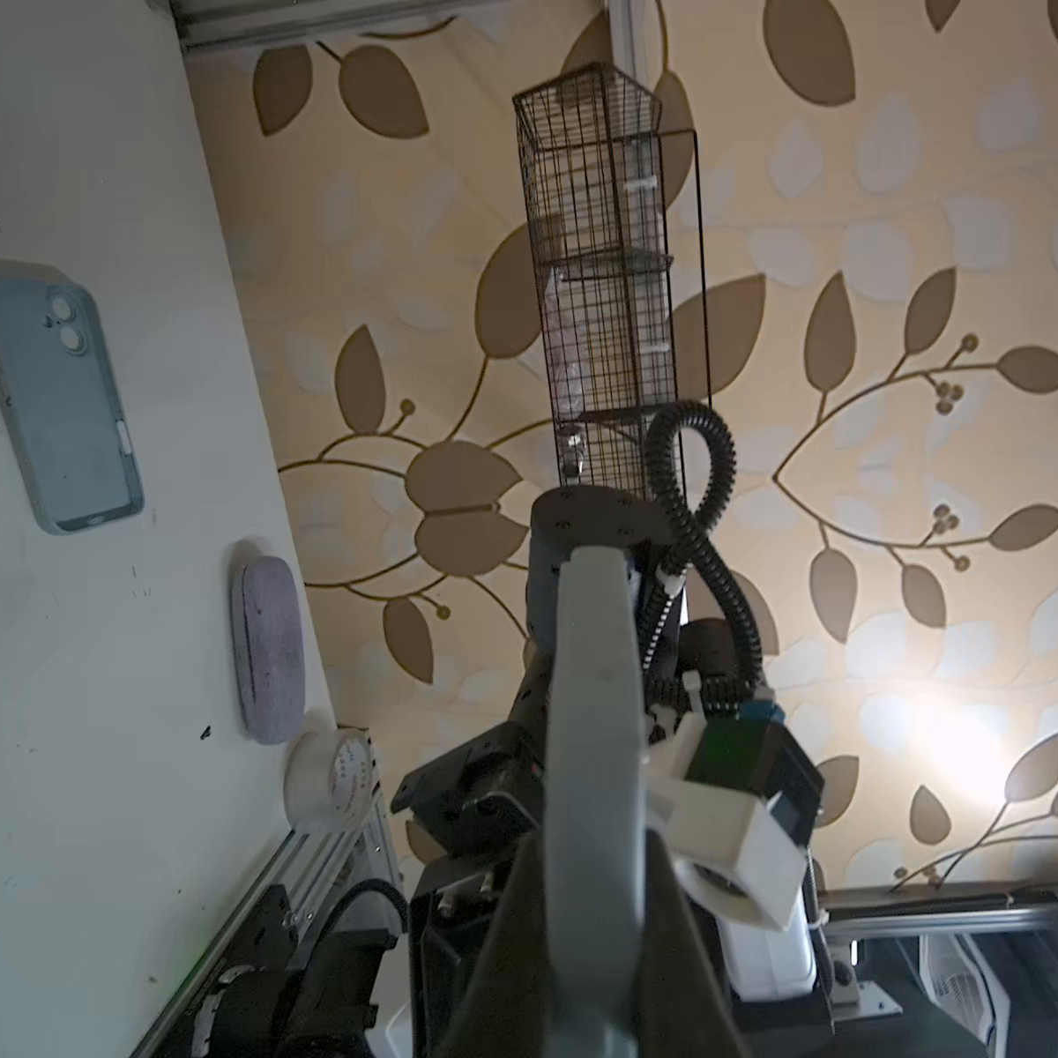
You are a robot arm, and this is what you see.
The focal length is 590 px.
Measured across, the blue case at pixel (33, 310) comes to 74 millimeters.
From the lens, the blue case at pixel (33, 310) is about 370 millimeters away.
